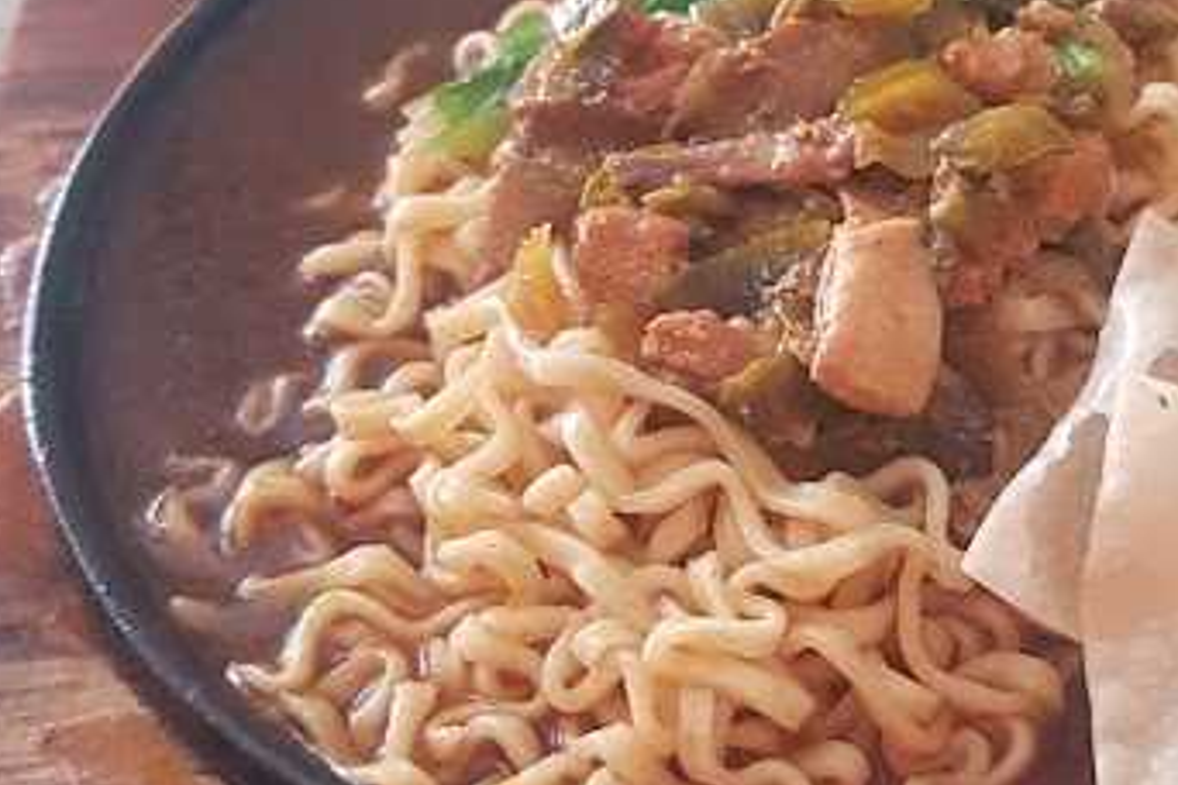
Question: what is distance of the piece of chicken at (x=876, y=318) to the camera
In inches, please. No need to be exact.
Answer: It's roughly 23 inches from the lens.

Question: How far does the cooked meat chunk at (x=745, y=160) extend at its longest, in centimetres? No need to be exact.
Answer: Around 3 centimetres, longest side.

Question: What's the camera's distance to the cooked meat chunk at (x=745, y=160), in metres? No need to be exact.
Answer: About 0.61 metres from the camera.

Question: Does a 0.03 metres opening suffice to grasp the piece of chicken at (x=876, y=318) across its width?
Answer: Yes.

